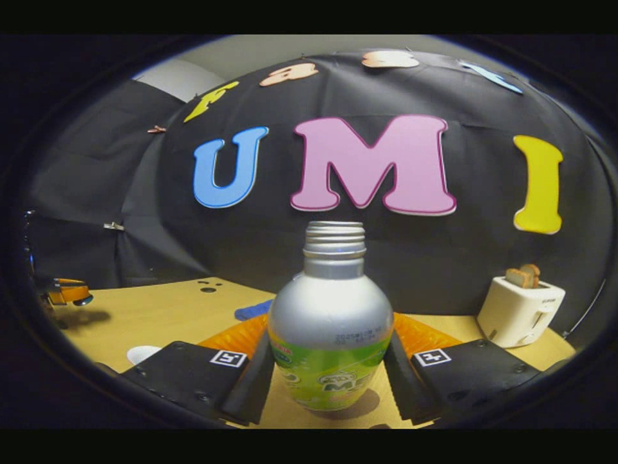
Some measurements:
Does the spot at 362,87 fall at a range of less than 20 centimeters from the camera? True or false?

false

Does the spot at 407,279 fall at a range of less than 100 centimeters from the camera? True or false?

true

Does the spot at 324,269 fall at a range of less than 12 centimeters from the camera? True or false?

true

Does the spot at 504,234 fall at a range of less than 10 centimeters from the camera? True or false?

false

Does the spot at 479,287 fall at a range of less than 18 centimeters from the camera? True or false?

false

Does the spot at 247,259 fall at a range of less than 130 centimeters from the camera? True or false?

true

